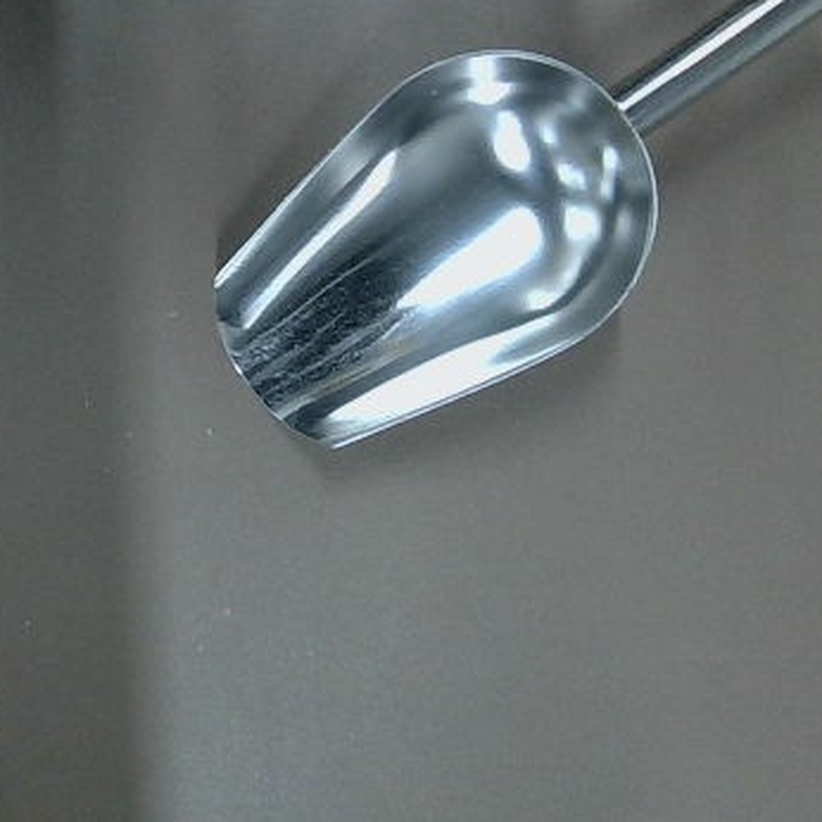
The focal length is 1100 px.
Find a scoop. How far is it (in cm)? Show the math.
Pixel: (452, 253)
Opposite edges: (470, 55), (655, 239)
Apparent size = sqrt((655 - 470)^2 + (239 - 55)^2) = 261 px
Real size ≈ 8.0 cm
Distance = focal length * real size / apparent size = 1100 * 8.0 / 261 = 33.7 cm
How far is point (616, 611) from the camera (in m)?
0.38
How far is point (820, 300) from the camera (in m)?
0.38
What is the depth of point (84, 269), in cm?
38.3
